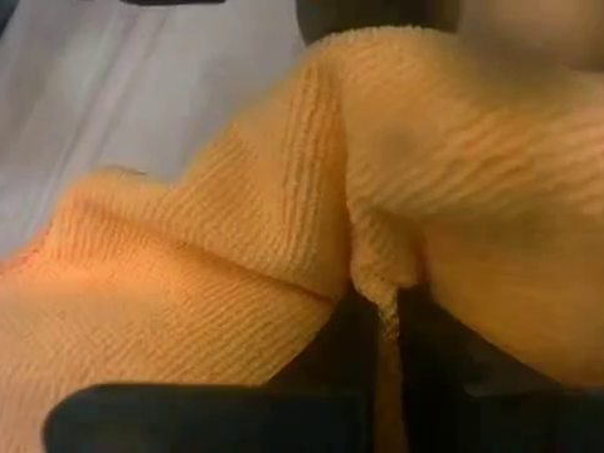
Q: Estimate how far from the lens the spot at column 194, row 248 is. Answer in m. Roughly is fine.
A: 0.11
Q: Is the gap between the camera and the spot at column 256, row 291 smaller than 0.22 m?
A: Yes
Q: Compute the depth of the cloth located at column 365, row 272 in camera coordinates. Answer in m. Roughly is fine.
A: 0.10
